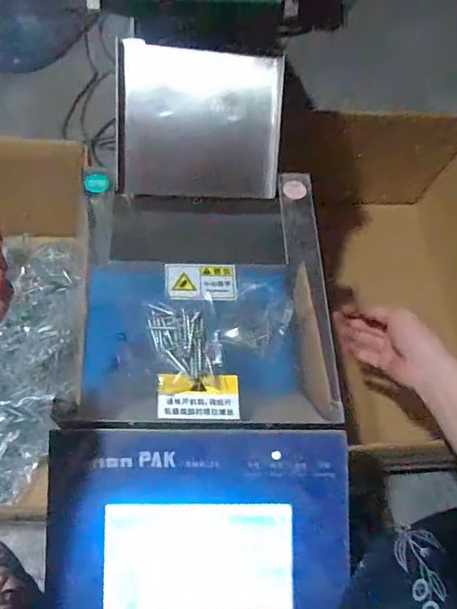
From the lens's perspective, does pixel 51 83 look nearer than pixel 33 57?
Yes

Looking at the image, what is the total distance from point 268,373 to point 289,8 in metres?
0.360

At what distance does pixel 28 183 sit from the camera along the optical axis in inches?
33.52

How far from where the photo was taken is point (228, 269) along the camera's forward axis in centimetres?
45.7

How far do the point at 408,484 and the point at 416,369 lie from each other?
1.014 ft

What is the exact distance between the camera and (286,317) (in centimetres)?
53.2

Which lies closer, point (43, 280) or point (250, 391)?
point (250, 391)

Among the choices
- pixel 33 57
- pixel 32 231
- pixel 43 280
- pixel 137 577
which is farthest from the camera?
pixel 33 57

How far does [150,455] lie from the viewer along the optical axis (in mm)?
365

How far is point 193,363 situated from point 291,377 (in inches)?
6.27

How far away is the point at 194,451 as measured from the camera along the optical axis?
14.65 inches

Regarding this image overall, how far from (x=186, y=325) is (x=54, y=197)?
0.610m

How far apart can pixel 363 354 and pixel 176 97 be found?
372 mm

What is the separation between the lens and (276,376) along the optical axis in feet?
1.681

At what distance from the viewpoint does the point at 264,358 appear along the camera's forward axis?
517 mm

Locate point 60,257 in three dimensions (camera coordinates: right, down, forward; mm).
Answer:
(-293, -80, 779)

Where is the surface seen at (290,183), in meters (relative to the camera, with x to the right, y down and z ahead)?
(0.065, -0.128, 0.514)

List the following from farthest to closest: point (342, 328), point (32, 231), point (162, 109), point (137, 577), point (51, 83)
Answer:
point (51, 83) → point (32, 231) → point (342, 328) → point (162, 109) → point (137, 577)

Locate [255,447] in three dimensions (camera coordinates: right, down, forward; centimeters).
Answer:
(2.3, 12.2, 38.2)

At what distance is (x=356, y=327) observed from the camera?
601 millimetres

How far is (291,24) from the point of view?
0.476m

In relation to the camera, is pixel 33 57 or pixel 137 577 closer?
pixel 137 577

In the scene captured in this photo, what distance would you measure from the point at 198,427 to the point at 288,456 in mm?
80
